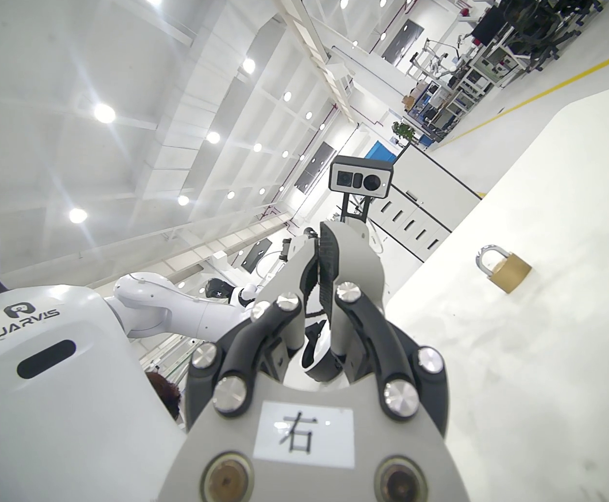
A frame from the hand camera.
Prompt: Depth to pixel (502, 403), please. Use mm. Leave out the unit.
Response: 212

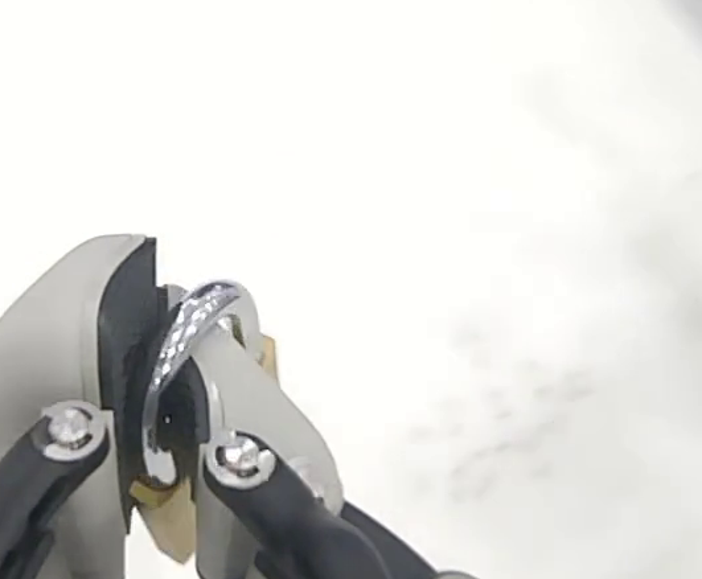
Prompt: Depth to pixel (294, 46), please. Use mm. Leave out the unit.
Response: 366

